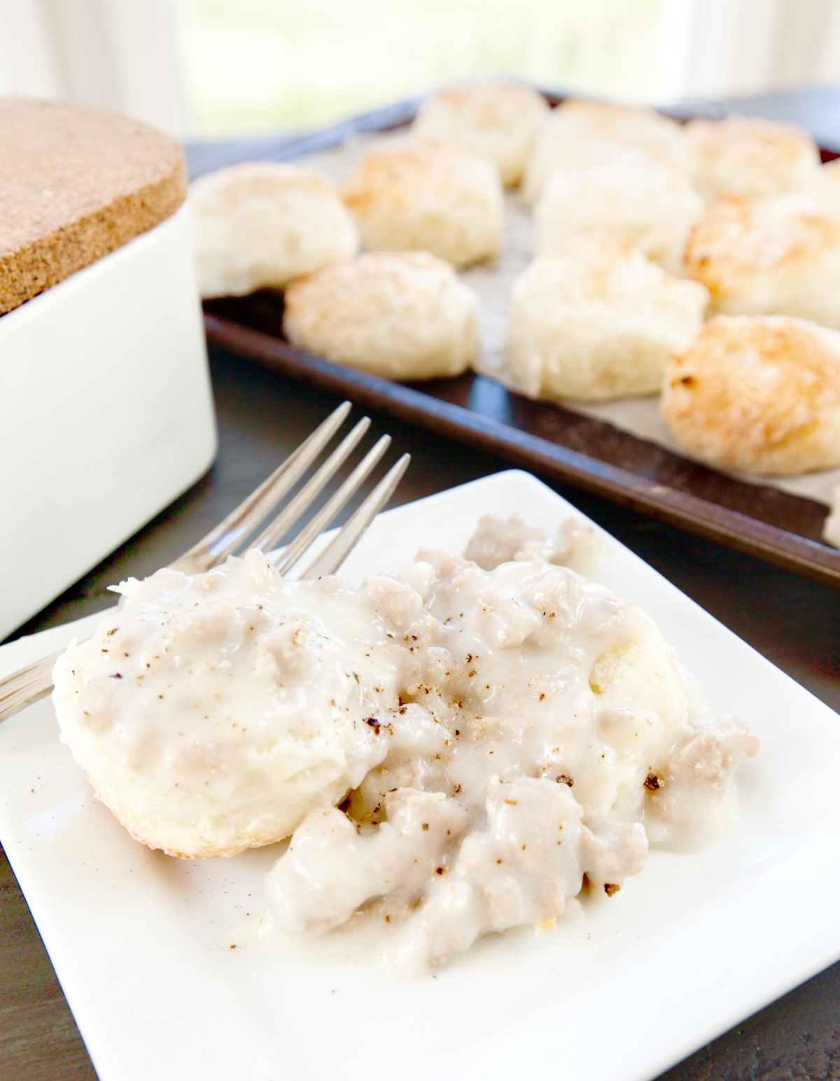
From the lens, the biscuit @ <597, 321> is about 38.0 cm away.
From the lens, the fork tine @ <260, 499> is about 30.9 cm away.
Along the camera's viewing axis, the spot at pixel <170, 693> is 24.0 cm out.
